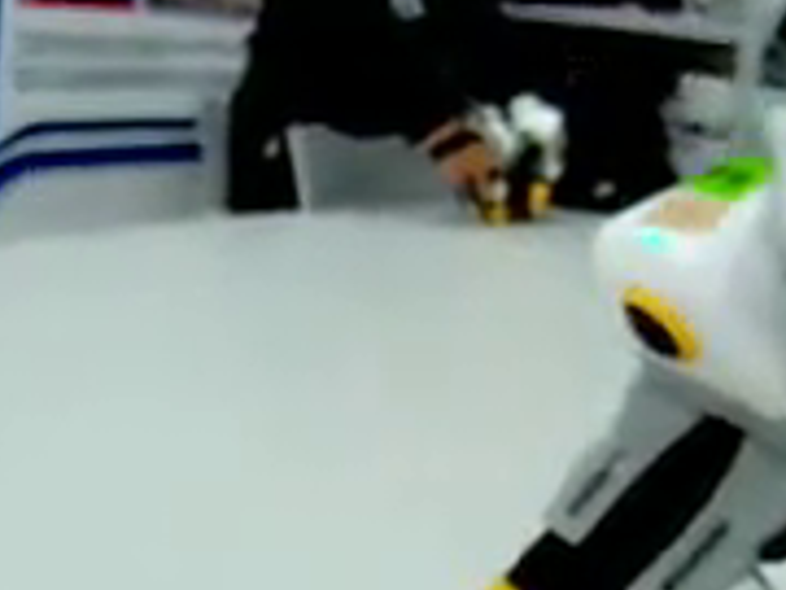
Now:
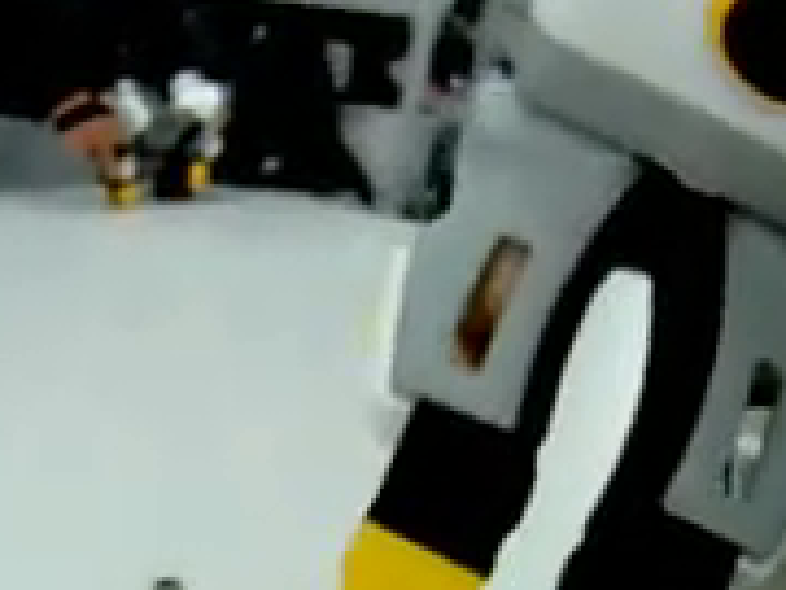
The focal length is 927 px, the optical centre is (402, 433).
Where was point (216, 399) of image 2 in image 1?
[585, 412]
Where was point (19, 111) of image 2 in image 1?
[359, 131]
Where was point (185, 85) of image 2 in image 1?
[524, 109]
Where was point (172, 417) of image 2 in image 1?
[545, 426]
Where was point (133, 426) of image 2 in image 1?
[509, 432]
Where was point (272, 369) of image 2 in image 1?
hidden
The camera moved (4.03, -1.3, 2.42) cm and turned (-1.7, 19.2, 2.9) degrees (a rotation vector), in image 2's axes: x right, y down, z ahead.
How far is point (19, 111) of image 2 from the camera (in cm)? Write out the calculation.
Same point in image 1: (359, 131)
Lens distortion: too large to triangulate
Estimated depth: about 136.4 cm
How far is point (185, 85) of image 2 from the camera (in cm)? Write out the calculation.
Same point in image 1: (524, 109)
Lens distortion: too large to triangulate
Estimated depth: about 148.8 cm
